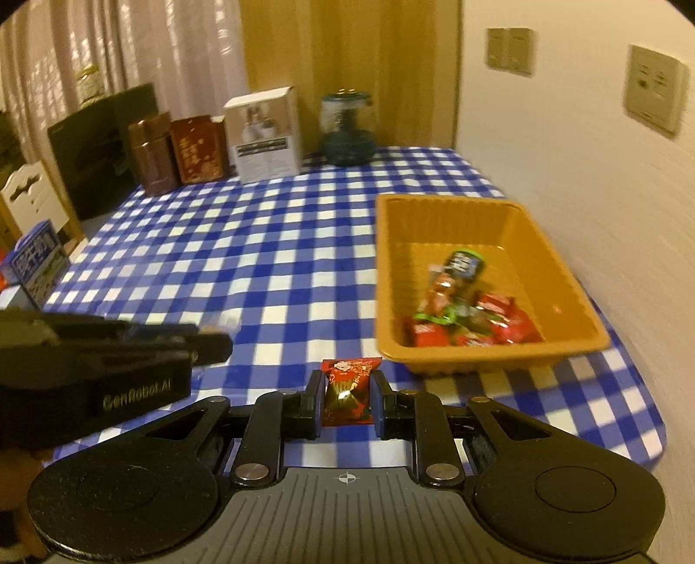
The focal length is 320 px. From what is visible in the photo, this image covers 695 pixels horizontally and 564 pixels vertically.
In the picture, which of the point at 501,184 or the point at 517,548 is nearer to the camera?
the point at 517,548

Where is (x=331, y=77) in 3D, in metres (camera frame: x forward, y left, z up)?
(0.619, 0.034, 0.510)

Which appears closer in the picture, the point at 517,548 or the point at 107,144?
the point at 517,548

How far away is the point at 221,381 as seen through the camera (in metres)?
0.297

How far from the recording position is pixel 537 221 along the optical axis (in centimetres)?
46.1

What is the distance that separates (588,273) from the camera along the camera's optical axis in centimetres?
35.1

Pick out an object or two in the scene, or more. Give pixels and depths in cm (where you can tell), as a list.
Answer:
- blue carton (37, 260)
- red-wrapped candy (348, 393): 13.5 cm
- tray (560, 269): 29.4 cm

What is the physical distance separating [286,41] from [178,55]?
1.051 metres

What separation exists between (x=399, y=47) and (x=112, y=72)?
4.803 feet

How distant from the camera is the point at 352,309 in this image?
360 millimetres

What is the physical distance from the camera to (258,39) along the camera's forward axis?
0.533 meters

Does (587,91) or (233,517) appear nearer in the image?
(233,517)

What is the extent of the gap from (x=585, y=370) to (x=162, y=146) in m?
0.853

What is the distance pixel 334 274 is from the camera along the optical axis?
406 mm

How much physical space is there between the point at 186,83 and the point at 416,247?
152.2 centimetres

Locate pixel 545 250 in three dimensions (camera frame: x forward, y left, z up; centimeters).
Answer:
(32.6, -23.4, 5.7)

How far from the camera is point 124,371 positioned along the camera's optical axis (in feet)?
0.269

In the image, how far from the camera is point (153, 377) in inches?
3.76
